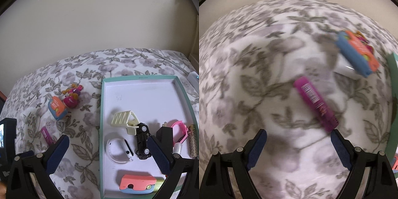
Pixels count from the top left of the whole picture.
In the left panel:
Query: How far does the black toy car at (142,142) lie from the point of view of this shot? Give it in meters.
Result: 0.145 m
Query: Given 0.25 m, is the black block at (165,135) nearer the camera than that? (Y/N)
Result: Y
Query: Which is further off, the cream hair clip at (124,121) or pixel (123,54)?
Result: pixel (123,54)
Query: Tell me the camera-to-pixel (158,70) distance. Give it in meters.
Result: 0.271 m
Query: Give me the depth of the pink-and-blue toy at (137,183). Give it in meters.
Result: 0.107 m
